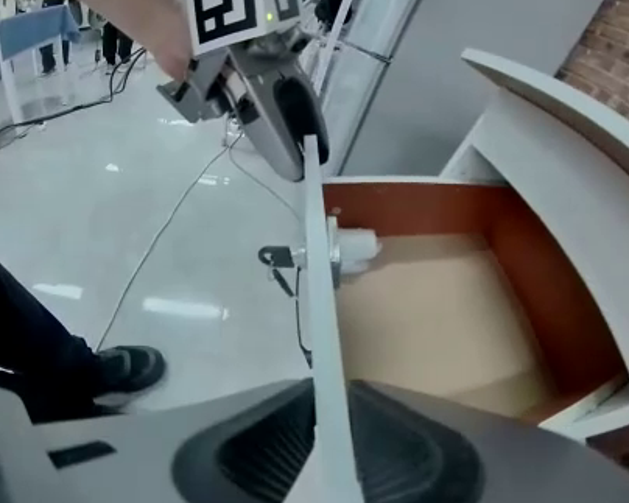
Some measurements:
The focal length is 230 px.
The distance from the camera to point [131, 316] is 60.2 centimetres.
The distance from the camera to point [159, 354] is 55.7 centimetres.
The distance from the camera to point [418, 377] is 20.5 centimetres.
The distance from the camera to point [284, 351] is 66.7 centimetres.
The distance from the camera to point [379, 254] is 30.8 centimetres.
The distance from the camera to point [346, 192] is 27.3 centimetres.
